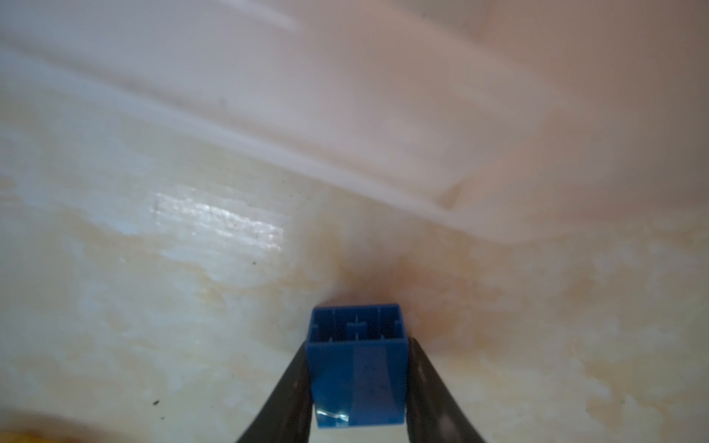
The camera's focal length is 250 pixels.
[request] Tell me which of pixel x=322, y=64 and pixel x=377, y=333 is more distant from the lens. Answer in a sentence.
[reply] It would be pixel x=377, y=333.
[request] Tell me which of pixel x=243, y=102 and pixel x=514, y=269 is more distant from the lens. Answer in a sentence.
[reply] It would be pixel x=514, y=269.
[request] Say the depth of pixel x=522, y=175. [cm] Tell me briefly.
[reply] 7.4 cm, roughly.
